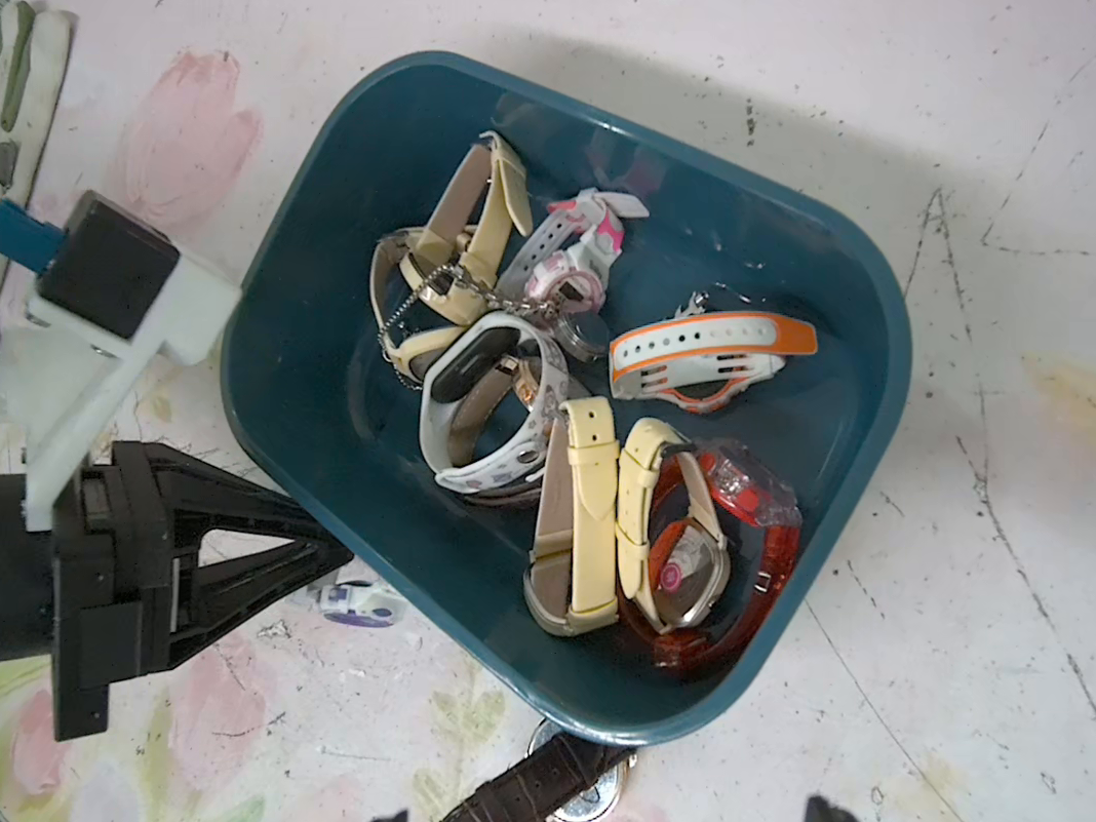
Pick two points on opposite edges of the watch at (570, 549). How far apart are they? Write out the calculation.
Physical size ≈ 7.9 cm
Edges: (570, 635), (572, 401)
Apparent size = √((572 - 570)² + (635 - 401)²) = 234 px
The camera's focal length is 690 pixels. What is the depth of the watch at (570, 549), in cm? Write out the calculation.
Depth = focal length · physical size / apparent size = 690 · 7.9 / 234 = 23.3 cm
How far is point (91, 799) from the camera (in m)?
0.364
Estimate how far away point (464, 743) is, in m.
0.290
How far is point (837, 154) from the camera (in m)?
0.267
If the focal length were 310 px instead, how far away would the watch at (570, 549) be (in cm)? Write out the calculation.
Depth = focal length · physical size / apparent size = 310 · 7.9 / 234 = 10.5 cm
